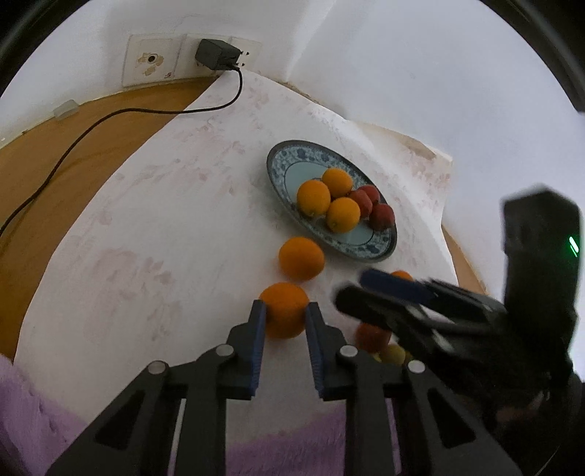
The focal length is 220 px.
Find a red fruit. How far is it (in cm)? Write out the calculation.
Location: (360, 197)
Endpoints: (354, 190), (369, 214)
Size in pixels = √((369 - 354)² + (214 - 190)²) = 28 px
Actual size ≈ 3.1 cm
Depth = focal length · actual size / size in pixels = 220 · 3.1 / 28 = 24.4 cm
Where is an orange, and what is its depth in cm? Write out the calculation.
Location: (285, 300)
Endpoints: (281, 282), (291, 338)
Size in pixels = √((291 - 281)² + (338 - 282)²) = 57 px
Actual size ≈ 3.4 cm
Depth = focal length · actual size / size in pixels = 220 · 3.4 / 57 = 13.1 cm
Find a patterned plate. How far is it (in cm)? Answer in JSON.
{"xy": [293, 162], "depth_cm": 25.1}
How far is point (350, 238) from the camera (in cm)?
22.6
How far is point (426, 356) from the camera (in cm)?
7.3
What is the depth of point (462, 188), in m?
0.363
